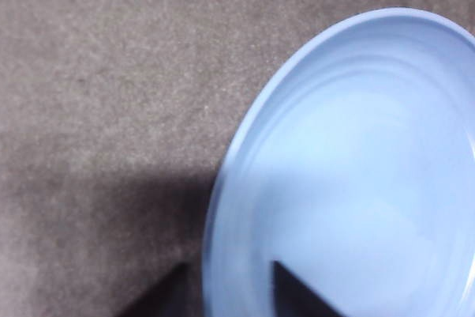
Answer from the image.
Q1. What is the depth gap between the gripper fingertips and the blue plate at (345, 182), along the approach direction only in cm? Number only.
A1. 5.0

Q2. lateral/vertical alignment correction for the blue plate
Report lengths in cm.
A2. 5.3 right, then 1.5 up

